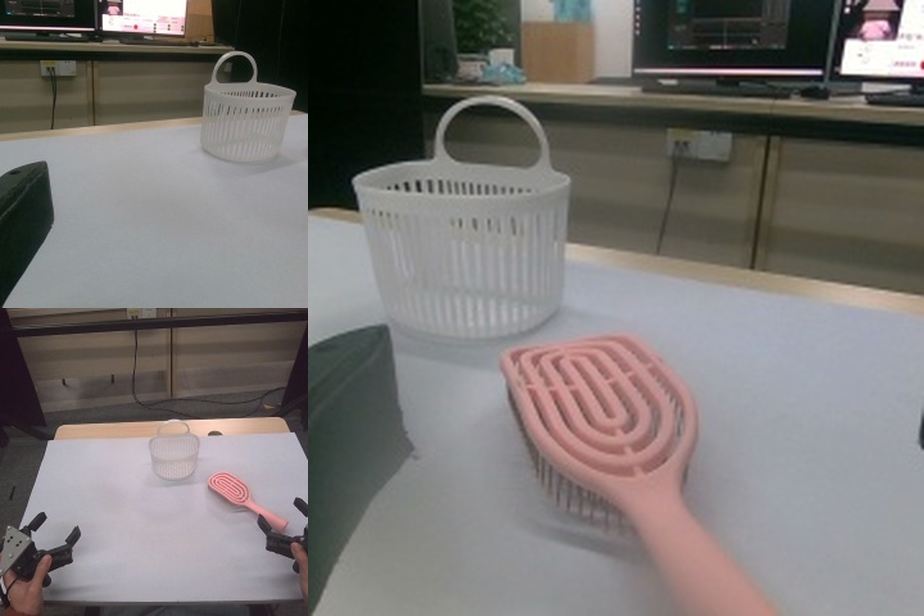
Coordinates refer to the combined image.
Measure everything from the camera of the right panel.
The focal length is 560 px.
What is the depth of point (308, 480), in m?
0.07
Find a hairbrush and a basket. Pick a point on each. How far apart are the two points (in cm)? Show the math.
Hairbrush: at (614, 427), depth: about 22.4 cm
Basket: at (465, 245), depth: about 32.5 cm
Difference across the image: about 12.0 cm
Depth difference = 32.5 - 22.4 = 10.1 cm
Straight-line distance = sqrt(difference across the image^2 + depth difference^2) = sqrt(12.0^2 + 10.1^2) = 15.7 cm
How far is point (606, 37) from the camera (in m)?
2.50
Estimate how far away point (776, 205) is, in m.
1.51
